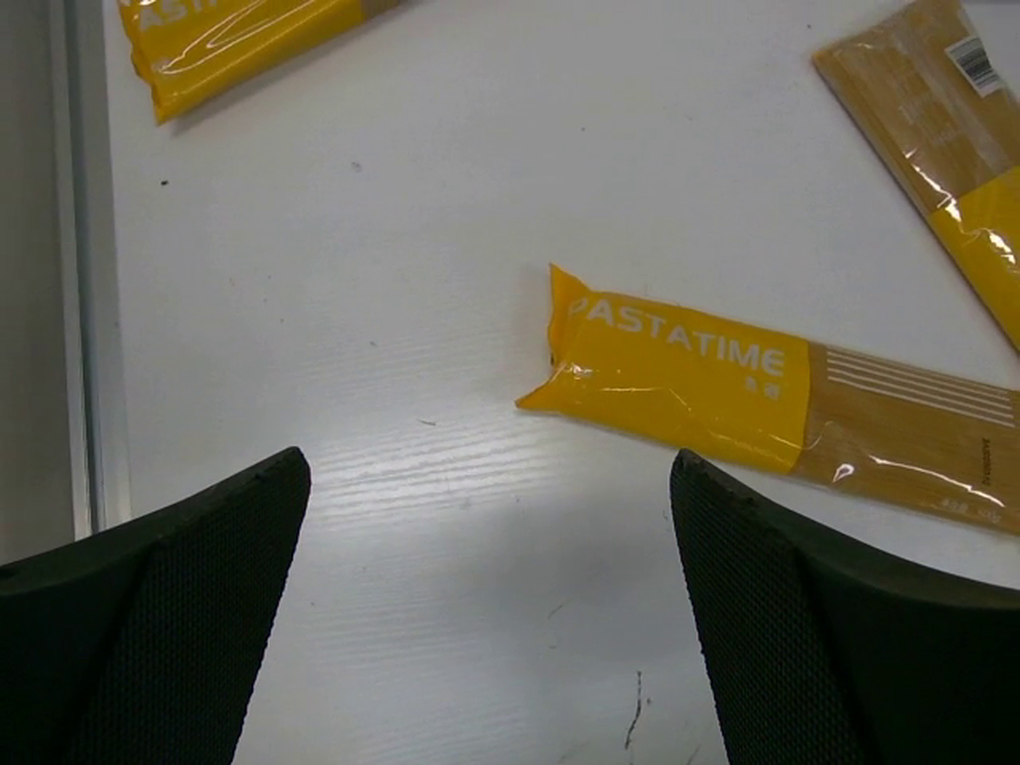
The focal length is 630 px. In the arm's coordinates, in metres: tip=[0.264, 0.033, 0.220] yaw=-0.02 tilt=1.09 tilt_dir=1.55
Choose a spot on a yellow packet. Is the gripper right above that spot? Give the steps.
Yellow packet: at (702, 383)
Going straight down, the gripper lands at: (499, 494)
Gap right in the image ≈ 0.109 m
Gap up in the image ≈ 0.058 m
Image right, in the arm's axes = (cos(yaw), sin(yaw)) = (cos(-0.02), sin(-0.02)) = (1.000, -0.020)
Image up, in the arm's axes = (-sin(yaw), cos(yaw)) = (0.020, 1.000)
Move = gap right × image right + gap up × image up = 0.109 × (1.000, -0.020) + 0.058 × (0.020, 1.000) = (0.110, 0.056) m
Goal = tip + move = (0.264, 0.033) + (0.110, 0.056) = (0.374, 0.089) m
Length of the move = √(0.110² + 0.056²) = 0.123 m
Lined up (within 0.02 m)? 0.123 ≥ 0.02, so no
